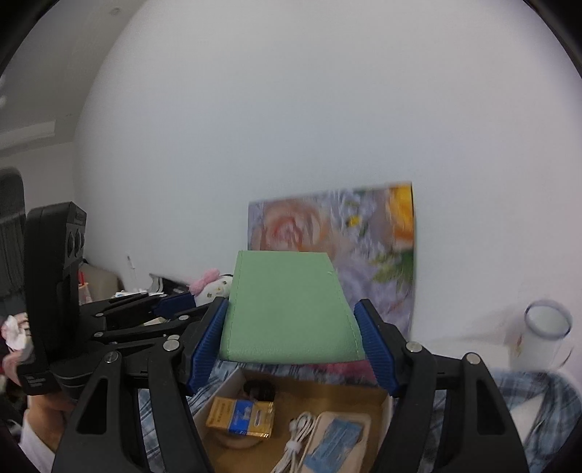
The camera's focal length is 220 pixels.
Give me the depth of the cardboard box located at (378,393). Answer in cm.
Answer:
22.9 centimeters.
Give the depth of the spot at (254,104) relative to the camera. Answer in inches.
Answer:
15.8 inches.
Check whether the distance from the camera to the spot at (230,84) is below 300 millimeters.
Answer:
Nope.
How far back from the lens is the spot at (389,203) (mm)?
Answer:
289 millimeters.
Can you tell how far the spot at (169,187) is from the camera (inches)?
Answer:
23.3 inches.
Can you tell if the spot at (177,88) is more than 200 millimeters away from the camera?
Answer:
Yep.
